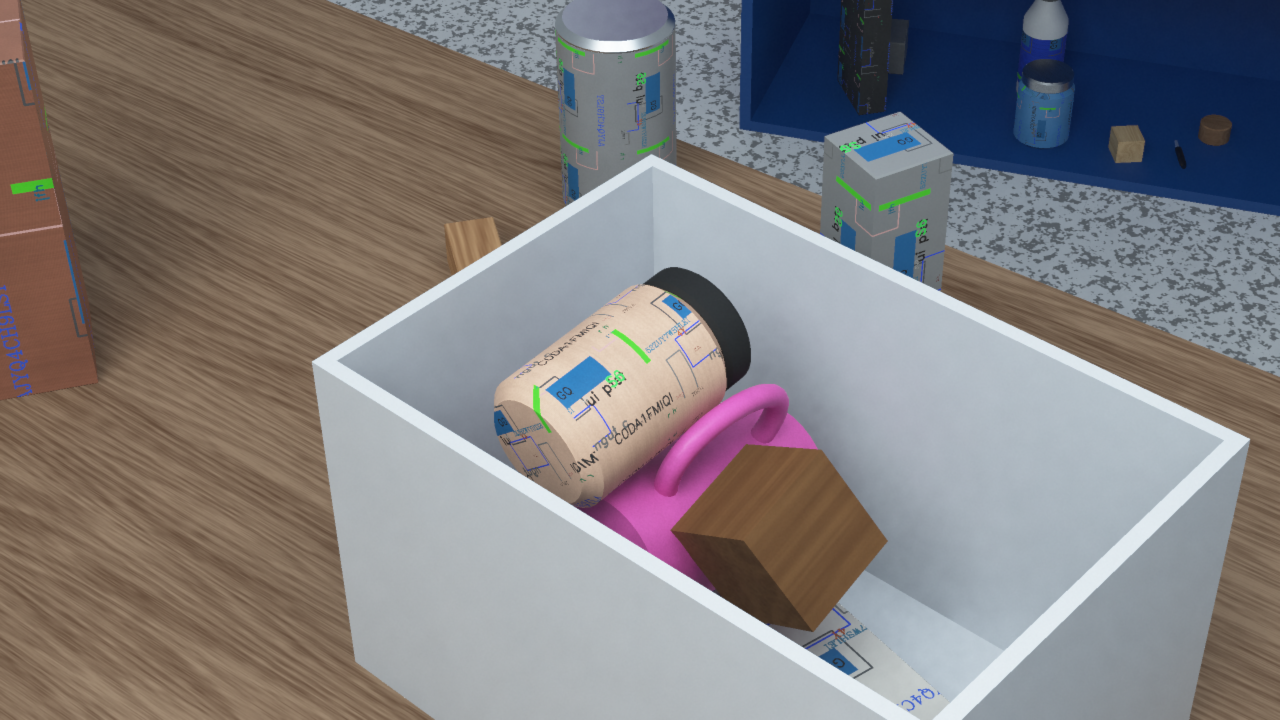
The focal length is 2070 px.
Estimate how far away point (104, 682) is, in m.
0.91
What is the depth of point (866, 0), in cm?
250.0
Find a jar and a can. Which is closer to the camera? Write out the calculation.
Jar: at (621, 386), depth ≈ 79.5 cm
Can: at (614, 89), depth ≈ 112.1 cm
Compare the depths: 79.5 < 112.1
Closer to the camera: jar
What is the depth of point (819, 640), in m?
0.88
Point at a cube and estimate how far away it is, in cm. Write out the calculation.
Position in the image: (780, 535)
Endpoints: (717, 476), (847, 590)
Size in the image = √((847 − 717)² + (590 − 476)²) = 173 px
Actual size ≈ 7.0 cm
Distance from the camera = focal length × actual size ÷ size in the image = 2070 × 7.0 ÷ 173 = 83.8 cm
